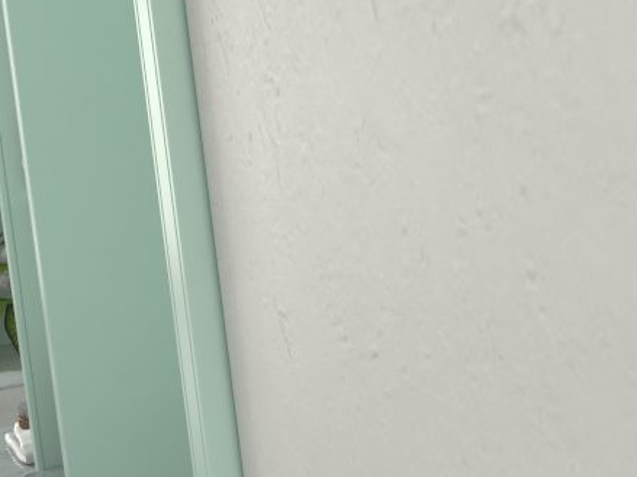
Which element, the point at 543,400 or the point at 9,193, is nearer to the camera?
the point at 543,400

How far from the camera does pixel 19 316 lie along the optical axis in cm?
198

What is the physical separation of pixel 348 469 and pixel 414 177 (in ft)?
0.57

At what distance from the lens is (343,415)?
57cm

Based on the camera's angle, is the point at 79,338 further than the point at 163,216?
Yes

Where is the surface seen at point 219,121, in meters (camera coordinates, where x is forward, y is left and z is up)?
(0.71, 0.05, 0.06)

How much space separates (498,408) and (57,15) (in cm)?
121

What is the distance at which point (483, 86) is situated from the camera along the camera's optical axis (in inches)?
15.4

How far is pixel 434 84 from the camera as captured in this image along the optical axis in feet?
1.39

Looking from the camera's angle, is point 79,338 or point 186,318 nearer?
point 186,318

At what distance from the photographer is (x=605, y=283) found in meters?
0.34

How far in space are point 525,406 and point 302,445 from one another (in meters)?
0.26

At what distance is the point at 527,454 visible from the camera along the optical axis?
1.31 ft

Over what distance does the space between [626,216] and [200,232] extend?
1.52ft

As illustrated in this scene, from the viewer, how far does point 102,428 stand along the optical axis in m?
1.57

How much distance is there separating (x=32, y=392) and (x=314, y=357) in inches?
57.6

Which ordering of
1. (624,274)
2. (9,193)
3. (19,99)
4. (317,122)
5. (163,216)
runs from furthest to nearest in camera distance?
(9,193) > (19,99) > (163,216) > (317,122) > (624,274)

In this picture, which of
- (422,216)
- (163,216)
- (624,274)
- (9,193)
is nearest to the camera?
(624,274)

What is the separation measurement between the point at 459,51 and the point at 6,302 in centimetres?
302

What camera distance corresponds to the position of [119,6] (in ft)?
5.08

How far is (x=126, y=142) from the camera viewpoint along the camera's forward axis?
1562mm

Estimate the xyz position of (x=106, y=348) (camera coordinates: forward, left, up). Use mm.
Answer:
(1570, 253, -132)

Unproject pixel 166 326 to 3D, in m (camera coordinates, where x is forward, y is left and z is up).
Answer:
(1.59, 0.18, -0.11)
